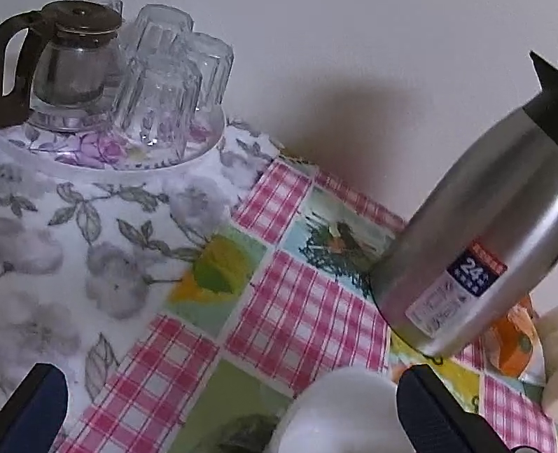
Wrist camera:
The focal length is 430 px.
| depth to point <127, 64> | 0.341 m |
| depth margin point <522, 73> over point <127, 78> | 0.066 m |
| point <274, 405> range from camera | 0.266 m |
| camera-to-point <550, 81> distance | 0.267 m |
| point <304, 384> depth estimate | 0.288 m |
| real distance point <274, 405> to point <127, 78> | 0.288 m |
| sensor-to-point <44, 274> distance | 0.258 m |
